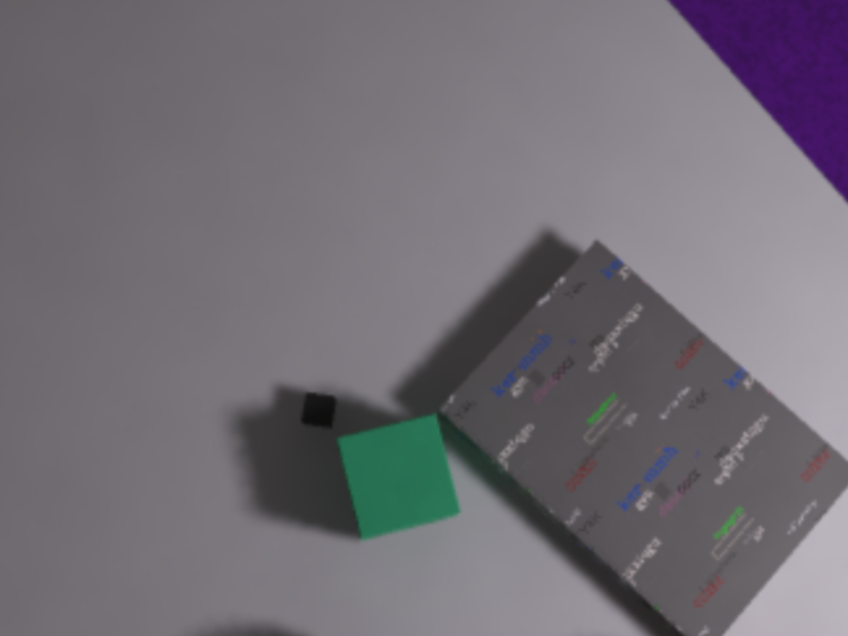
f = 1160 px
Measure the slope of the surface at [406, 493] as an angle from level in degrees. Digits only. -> 0
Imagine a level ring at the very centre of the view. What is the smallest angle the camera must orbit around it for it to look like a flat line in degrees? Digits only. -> 78
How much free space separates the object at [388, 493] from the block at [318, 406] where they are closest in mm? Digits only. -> 13
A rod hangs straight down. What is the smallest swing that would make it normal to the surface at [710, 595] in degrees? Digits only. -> 0
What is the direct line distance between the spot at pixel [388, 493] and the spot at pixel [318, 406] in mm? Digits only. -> 77
